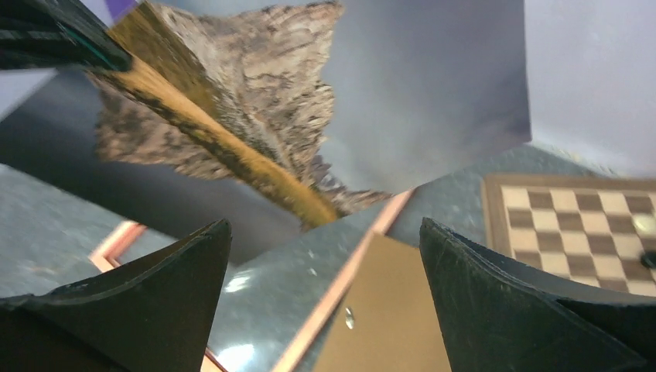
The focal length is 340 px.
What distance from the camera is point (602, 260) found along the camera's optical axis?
41.2 cm

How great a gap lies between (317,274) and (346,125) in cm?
25.1

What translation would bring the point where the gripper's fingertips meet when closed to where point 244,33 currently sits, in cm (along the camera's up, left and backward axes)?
(10.9, 4.8, -5.0)

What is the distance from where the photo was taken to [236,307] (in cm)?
45.4

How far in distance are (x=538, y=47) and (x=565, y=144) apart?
17.2cm

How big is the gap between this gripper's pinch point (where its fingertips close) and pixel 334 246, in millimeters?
337

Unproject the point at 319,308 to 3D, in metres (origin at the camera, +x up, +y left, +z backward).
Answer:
(-0.154, 0.009, -0.425)

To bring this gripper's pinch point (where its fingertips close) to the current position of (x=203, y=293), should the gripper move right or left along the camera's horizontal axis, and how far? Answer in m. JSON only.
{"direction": "left", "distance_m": 0.042}

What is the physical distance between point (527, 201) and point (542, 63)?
0.609ft

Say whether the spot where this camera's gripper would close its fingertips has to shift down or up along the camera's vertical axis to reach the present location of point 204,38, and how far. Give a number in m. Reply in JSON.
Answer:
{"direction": "up", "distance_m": 0.106}

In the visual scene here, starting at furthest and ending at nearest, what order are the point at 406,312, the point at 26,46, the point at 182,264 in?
the point at 406,312
the point at 26,46
the point at 182,264

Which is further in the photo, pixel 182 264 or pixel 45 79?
pixel 45 79

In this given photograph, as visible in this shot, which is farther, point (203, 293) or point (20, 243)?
point (20, 243)

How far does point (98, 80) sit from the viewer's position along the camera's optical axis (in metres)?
0.208

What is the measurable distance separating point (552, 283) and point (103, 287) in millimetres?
102

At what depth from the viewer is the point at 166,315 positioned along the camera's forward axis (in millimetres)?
91

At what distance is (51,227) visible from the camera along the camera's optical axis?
21.43 inches

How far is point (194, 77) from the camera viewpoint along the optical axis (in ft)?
0.724

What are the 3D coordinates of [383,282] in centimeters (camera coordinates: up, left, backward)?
(-12.2, -7.3, -42.8)

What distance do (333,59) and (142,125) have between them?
14.9cm

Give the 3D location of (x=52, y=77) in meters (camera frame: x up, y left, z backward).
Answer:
(0.068, 0.171, -0.206)

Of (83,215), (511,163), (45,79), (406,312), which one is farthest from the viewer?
(83,215)

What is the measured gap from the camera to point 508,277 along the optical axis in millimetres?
81

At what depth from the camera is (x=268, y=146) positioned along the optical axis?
0.289 meters

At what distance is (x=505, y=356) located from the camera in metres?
0.078

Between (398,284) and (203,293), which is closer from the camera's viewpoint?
(203,293)

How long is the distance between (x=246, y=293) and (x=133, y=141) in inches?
10.87
